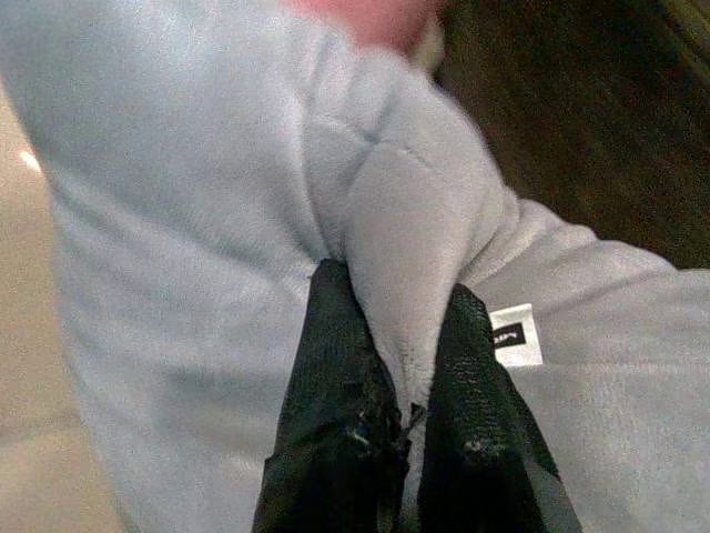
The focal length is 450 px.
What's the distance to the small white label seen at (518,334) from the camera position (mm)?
114 mm
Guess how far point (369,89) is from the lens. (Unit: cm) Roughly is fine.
9 cm
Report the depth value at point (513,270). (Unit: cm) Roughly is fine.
12 cm
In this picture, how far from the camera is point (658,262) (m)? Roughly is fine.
0.14 m
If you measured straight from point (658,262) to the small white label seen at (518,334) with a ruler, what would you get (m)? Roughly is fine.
0.06 m
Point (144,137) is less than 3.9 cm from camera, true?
no
